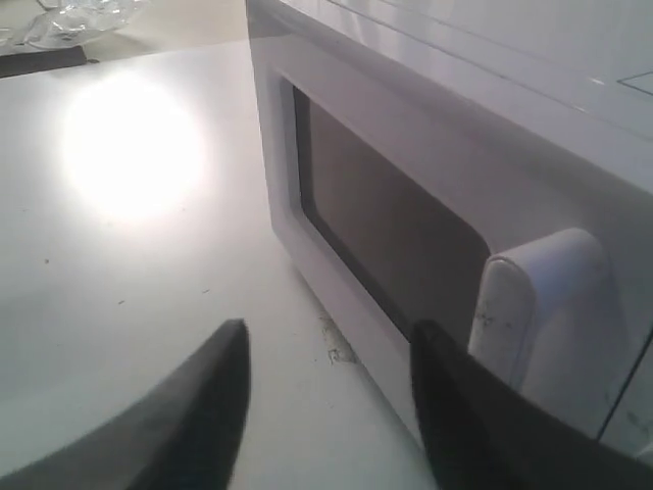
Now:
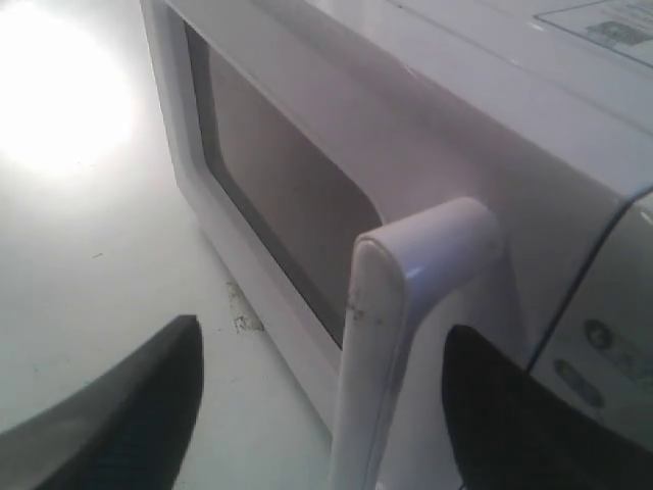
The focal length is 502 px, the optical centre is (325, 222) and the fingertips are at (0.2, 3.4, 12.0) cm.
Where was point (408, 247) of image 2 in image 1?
[532, 264]
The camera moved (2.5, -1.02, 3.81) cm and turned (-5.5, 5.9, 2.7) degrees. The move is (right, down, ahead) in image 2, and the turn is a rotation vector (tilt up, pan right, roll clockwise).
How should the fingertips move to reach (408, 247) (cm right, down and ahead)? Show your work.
Same point in image 1: (532, 264)
Lens distortion: small
Without the rotation = (532, 264) rotated by (5.5, -5.9, -2.7) degrees = (474, 207)
Parallax in x = 474 - 408 = 66 px
Pixels from centre = 474 - 325 = 149 px
Depth = (focal length * move right - pixels from centre * move ahead) / parallax = (502 * 2.5 - 149 * 3.81) / 66 = (1255 - 567.69) / 66 = 687.31 / 66 = 10.4 cm
Right of the camera = (x - centre x) * depth / focal length = (408 - 325) * 10.4 / 502 = 1.7 cm
Down from the camera = (y - centre y) * depth / focal length = (247 - 222) * 10.4 / 502 = 0.5 cm
Offset = (right, down, depth) - fingertips = (1.7, 0.5, 10.4) - (0.2, 3.4, 12.0) = (1.5, -2.9, -1.6) cm
Would closing now pinch that exact spot? no
